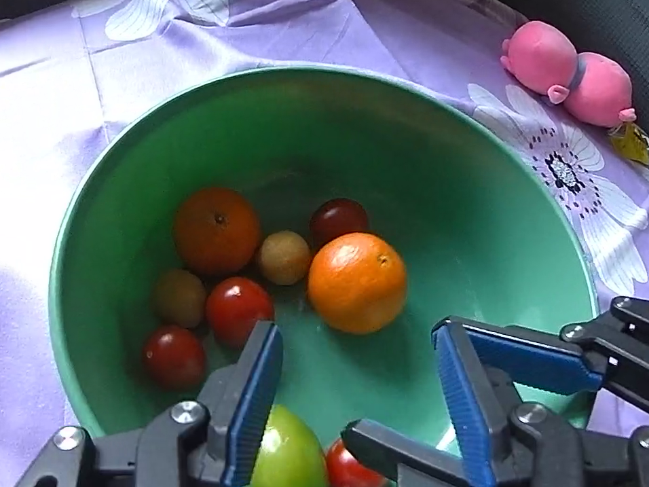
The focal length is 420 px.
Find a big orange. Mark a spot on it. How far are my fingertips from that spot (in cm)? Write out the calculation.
Where the fingertips would meet: at (364, 338), depth ≈ 13.1 cm
Big orange: at (357, 282), depth ≈ 17.0 cm
Ahead = object depth - fingertip depth = 17.0 - 13.1 = 3.9 cm
Right of the fingertips ≈ -0.3 cm
Down from the fingertips ≈ -1.3 cm
Distance = √(ahead² + right² + down²) = √(3.9² + (-0.3)² + (-1.3)²) = 4.1 cm
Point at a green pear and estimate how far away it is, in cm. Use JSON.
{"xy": [289, 456], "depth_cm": 13.2}
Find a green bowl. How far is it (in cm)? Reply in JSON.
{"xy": [499, 164], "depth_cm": 19.5}
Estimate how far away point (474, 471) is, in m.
0.072
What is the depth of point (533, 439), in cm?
6.7
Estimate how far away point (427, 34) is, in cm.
43.1
